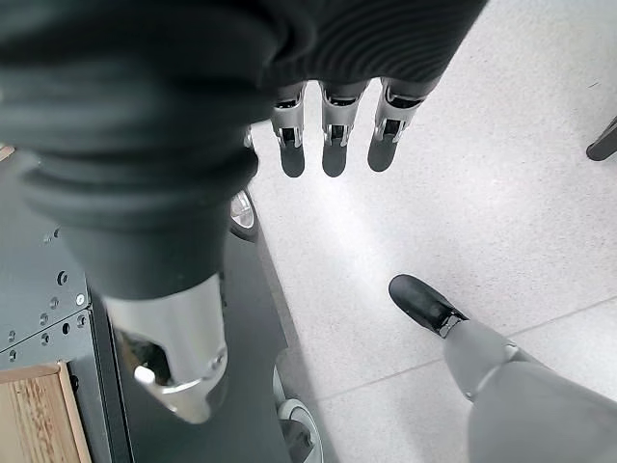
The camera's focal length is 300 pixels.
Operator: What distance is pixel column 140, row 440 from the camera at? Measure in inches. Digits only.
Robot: 8.8
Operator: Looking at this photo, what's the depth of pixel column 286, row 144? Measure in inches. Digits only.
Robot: 6.9
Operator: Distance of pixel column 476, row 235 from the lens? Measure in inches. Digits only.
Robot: 21.5
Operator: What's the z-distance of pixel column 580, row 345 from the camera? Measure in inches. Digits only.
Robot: 18.3
